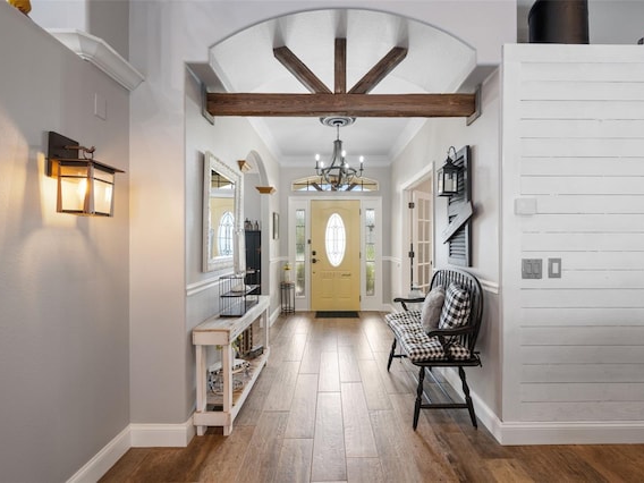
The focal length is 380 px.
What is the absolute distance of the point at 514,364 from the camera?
2.36 metres

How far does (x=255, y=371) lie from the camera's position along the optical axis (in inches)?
130

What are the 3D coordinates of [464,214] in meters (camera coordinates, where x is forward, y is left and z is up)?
(2.90, -1.11, 0.21)

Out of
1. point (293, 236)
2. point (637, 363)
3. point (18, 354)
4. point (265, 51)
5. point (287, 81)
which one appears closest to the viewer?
point (18, 354)

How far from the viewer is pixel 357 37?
276 centimetres

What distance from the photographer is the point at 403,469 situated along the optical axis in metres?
2.09

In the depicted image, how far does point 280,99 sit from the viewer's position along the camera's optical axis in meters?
2.72

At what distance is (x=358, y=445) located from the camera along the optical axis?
2.35 m

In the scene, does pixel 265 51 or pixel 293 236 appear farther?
pixel 293 236

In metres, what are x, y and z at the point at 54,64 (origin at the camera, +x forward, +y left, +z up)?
(1.76, 1.22, 0.81)

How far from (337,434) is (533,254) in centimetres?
172

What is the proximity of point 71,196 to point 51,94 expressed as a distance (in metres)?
0.47

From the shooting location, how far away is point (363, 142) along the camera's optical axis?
5848 millimetres

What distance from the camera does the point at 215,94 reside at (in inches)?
108

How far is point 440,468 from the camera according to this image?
210 centimetres

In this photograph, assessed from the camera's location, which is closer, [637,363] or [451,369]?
[637,363]

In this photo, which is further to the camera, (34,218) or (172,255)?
(172,255)

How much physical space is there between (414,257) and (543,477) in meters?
3.73

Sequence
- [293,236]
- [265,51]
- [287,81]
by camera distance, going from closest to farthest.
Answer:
[265,51] → [287,81] → [293,236]

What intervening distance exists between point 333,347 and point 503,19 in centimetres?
354

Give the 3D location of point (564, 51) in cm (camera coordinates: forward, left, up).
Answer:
(234, -153, 120)

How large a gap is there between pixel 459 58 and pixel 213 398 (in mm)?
2937

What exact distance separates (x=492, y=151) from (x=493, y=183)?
0.22 m
